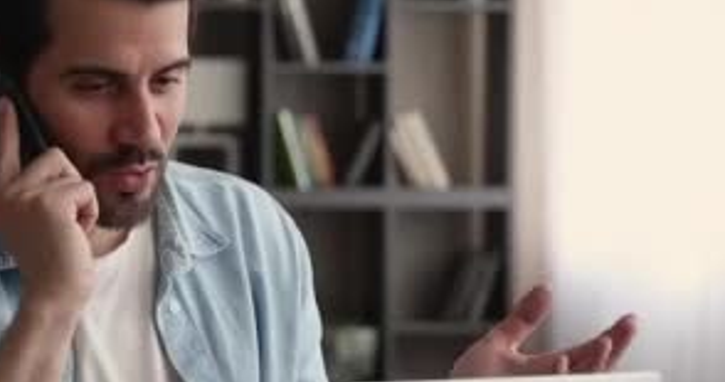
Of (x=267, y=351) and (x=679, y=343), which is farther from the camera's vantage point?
(x=679, y=343)

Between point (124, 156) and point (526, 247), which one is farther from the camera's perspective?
point (526, 247)

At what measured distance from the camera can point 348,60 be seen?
31.4ft

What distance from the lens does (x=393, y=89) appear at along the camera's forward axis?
9.69 m

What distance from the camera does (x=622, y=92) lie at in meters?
8.85

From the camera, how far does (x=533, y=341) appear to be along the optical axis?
373 inches

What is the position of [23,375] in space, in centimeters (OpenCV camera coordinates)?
(-28, 15, 285)

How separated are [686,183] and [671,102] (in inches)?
8.6

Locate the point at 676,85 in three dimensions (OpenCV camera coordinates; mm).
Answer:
(772, -261, 8449)

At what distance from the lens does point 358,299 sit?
10018mm

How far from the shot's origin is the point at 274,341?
3.41 m

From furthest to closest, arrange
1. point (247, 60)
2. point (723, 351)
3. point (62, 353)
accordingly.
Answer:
point (247, 60) → point (723, 351) → point (62, 353)

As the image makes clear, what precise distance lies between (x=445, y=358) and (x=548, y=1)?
123cm

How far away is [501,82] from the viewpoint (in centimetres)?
980

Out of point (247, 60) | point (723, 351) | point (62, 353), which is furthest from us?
point (247, 60)

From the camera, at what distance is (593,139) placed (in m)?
9.09

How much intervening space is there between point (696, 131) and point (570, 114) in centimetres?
102

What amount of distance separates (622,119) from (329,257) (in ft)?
4.64

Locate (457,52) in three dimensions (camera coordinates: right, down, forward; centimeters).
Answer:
(28, -41, 1006)

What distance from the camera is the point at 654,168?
8.62m

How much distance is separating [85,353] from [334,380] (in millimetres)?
6268

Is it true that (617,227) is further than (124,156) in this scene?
Yes

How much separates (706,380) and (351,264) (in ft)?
6.20
